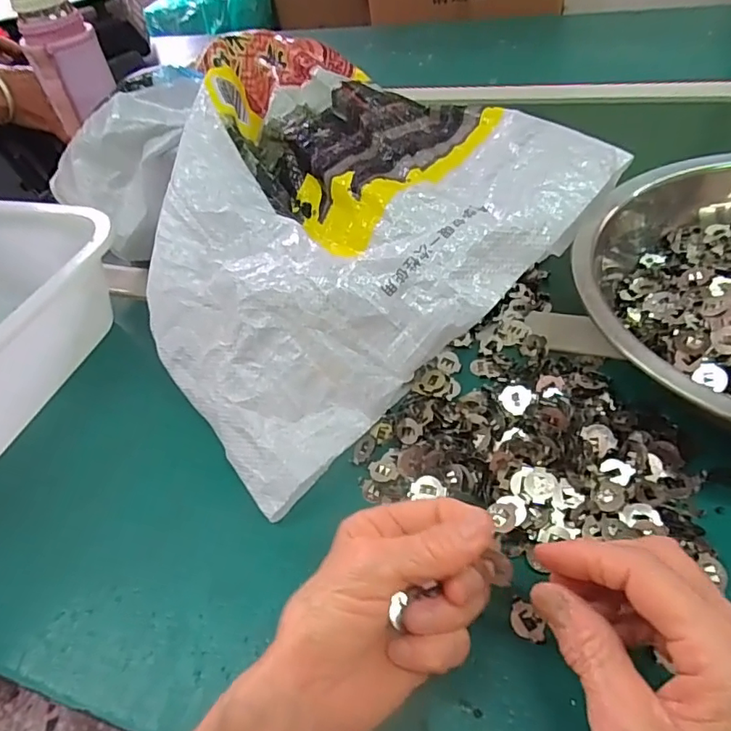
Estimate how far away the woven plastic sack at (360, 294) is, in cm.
41.0
